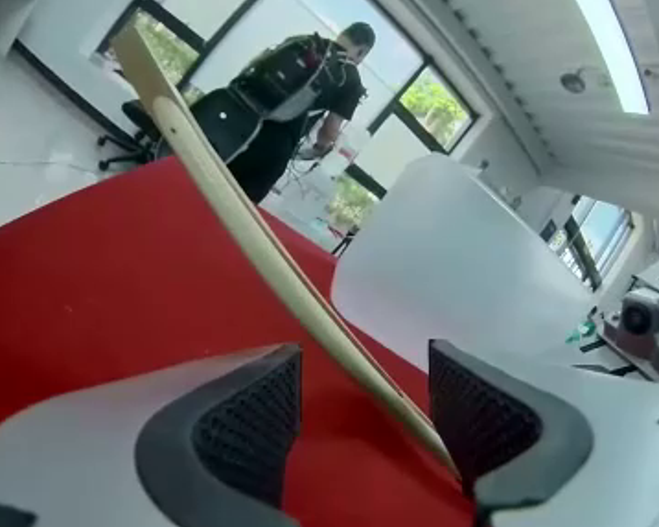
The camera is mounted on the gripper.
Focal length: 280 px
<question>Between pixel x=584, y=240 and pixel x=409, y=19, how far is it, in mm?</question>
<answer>They're about 4875 millimeters apart.</answer>
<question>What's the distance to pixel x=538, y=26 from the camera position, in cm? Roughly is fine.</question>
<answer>Pixel x=538, y=26 sits about 131 centimeters away.</answer>
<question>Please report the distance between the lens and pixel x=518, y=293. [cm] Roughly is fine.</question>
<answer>Somewhere near 32 centimeters.</answer>
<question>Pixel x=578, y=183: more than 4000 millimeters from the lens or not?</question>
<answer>No.</answer>
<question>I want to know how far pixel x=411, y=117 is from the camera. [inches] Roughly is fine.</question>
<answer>Its depth is about 106 inches.</answer>
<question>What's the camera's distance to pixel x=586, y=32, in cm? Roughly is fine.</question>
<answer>Maybe 102 centimeters.</answer>
